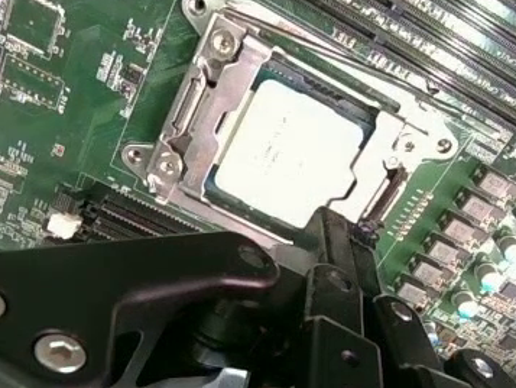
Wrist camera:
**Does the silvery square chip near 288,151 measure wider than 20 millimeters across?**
Yes.

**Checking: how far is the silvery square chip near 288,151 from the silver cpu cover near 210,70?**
36 millimeters.

